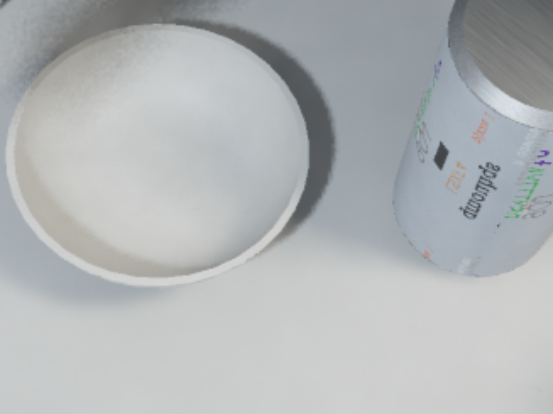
- Determine whether the can at (516, 112) or the bowl at (158, 154) is closer to the camera. Use a full sentence.
- In the comparison between the can at (516, 112) and the bowl at (158, 154), the closer to the camera is the can.
- The spot at (274, 129) closer than 0.2 m to the lens? Yes or no?
- No.
- Please determine whether the spot at (60, 345) is closer to the camera than the spot at (443, 90). Yes or no?
- No.
- Kindly provide the distance between the bowl at (158, 154) and the can at (516, 112). In metres, please. Use a full sentence.
- The straight-line distance between the bowl at (158, 154) and the can at (516, 112) is 0.169 m.
- Camera distance of the spot at (180, 5)? In metres, please. Use a full sentence.
- The estimated depth of the spot at (180, 5) from the camera is 0.495 m.
